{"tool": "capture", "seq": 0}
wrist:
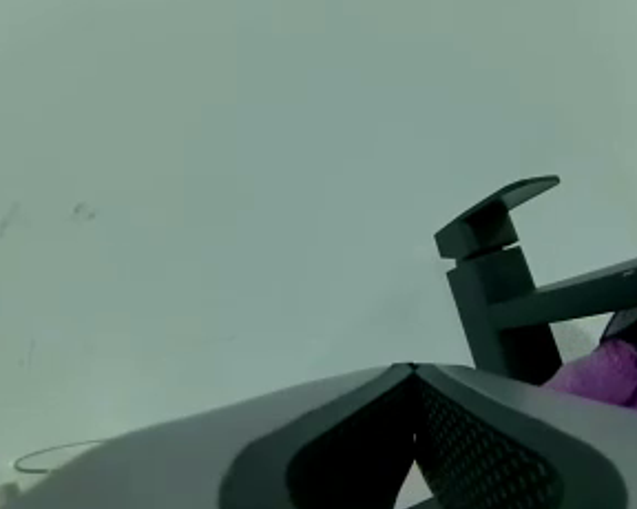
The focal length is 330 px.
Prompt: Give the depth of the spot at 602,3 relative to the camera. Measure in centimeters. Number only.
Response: 46.1

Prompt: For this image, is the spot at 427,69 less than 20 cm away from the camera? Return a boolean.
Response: False

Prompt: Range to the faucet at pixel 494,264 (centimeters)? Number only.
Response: 18.1

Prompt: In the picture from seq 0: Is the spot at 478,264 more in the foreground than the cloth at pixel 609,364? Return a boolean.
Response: False

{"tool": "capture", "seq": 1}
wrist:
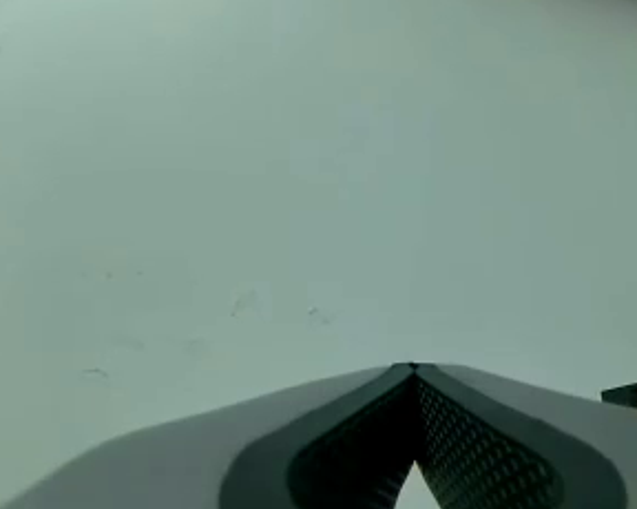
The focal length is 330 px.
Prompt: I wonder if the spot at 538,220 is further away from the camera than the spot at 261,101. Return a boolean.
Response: False

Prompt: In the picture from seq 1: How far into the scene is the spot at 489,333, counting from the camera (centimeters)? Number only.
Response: 28.0

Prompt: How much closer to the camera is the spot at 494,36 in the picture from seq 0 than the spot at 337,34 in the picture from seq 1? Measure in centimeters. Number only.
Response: 17.3

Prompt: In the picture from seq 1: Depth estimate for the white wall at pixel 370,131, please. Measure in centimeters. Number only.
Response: 40.3

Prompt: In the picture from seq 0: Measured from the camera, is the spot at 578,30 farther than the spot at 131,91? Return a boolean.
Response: True

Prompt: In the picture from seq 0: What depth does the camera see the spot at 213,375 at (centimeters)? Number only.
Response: 22.1

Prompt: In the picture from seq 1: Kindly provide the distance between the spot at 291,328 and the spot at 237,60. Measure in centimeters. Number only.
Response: 42.7

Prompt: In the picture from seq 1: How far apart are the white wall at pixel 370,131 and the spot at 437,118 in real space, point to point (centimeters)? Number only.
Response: 9.9

